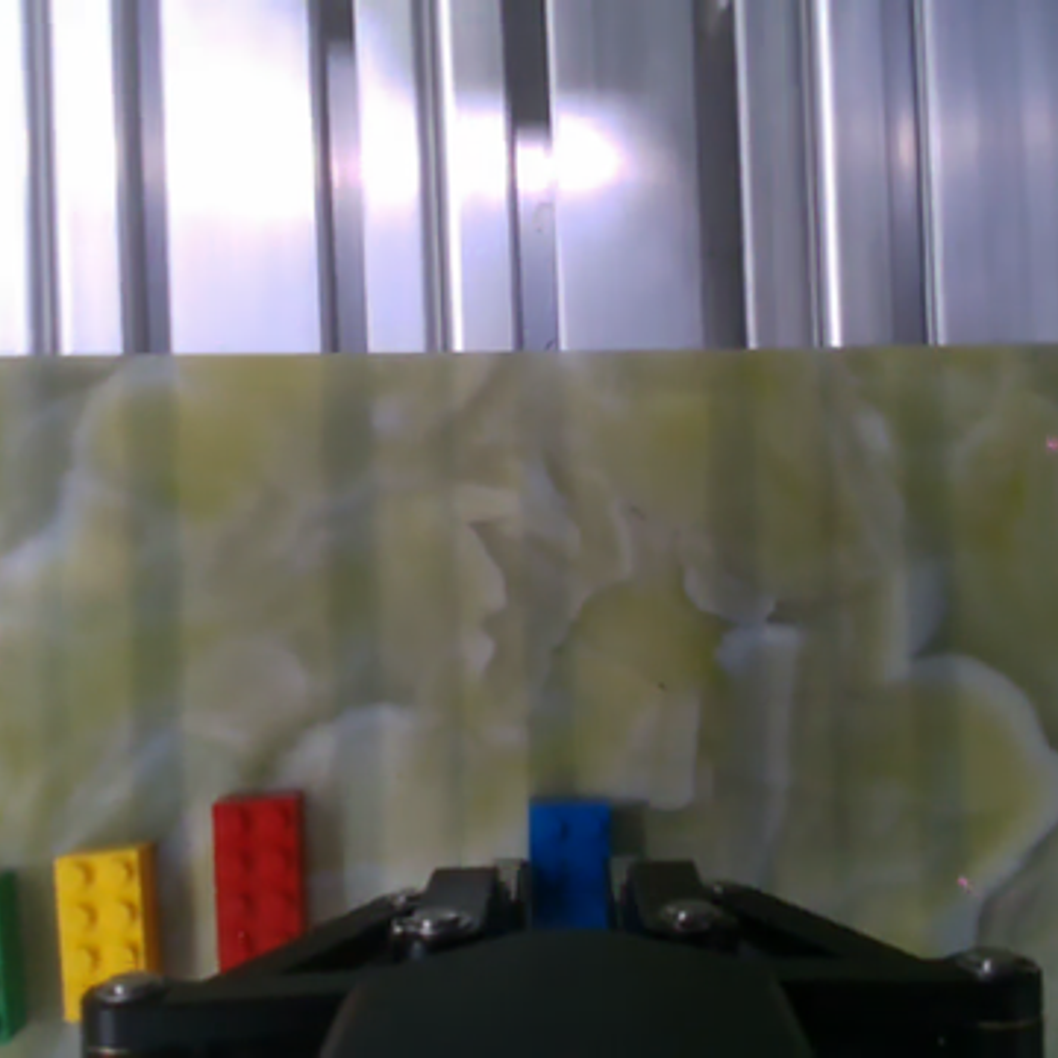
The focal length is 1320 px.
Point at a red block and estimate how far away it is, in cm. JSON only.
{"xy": [260, 877], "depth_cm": 26.0}
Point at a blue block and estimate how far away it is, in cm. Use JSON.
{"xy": [577, 841], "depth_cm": 26.1}
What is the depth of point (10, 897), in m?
0.26
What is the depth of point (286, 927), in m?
0.26
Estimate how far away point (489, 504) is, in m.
0.27
